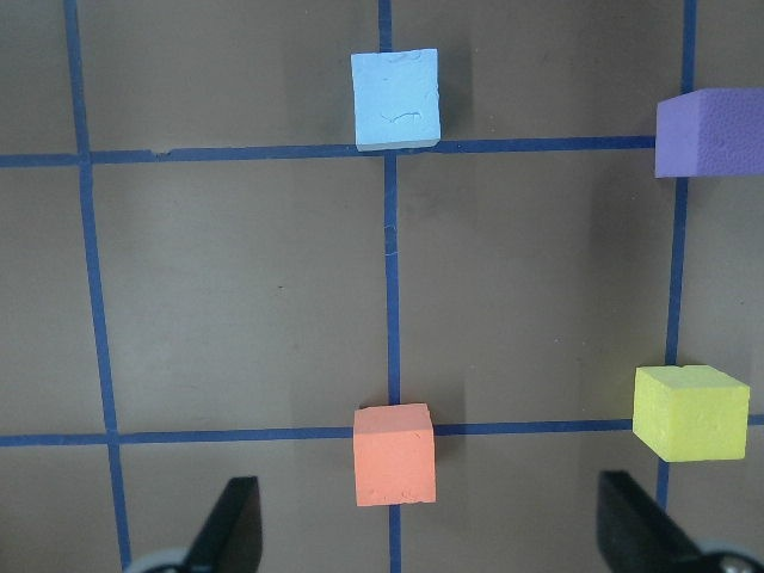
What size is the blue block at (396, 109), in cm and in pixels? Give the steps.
True size ≈ 6.3 cm
Edge pixels: (393, 52), (399, 147)
Size in pixels = √((399 − 393)² + (147 − 52)²) = 95 px
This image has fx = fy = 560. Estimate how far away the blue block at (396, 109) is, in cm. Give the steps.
Depth = focal length × true size / size in pixels = 560 × 6.3 / 95 = 37.1 cm
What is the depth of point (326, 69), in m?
0.43
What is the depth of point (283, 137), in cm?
44.0
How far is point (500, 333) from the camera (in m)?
0.47
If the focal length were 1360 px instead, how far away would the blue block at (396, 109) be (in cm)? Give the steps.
Depth = focal length × true size / size in pixels = 1360 × 6.3 / 95 = 90.2 cm
